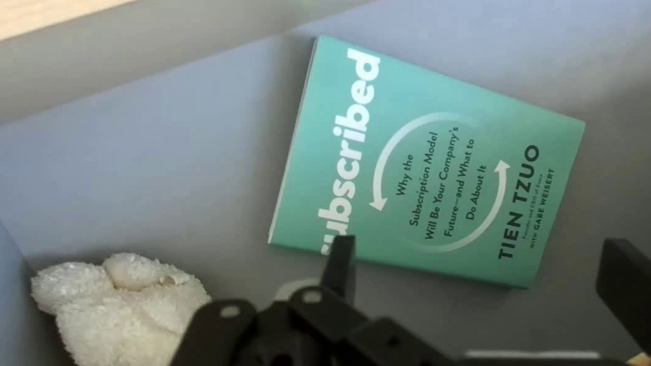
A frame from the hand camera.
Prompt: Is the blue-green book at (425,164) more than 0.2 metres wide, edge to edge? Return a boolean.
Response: False

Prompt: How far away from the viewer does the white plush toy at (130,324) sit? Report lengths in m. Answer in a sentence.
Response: The white plush toy at (130,324) is at a depth of 0.282 metres.

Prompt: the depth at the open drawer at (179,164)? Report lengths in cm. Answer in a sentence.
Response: Along the camera's viewing axis, the open drawer at (179,164) is 33.2 centimetres out.

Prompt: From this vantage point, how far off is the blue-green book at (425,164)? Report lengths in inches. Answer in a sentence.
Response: The blue-green book at (425,164) has a depth from the camera of 14.4 inches.

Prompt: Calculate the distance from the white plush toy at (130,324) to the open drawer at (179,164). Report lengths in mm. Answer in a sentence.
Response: The Euclidean distance from the white plush toy at (130,324) to the open drawer at (179,164) measures 116 millimetres.

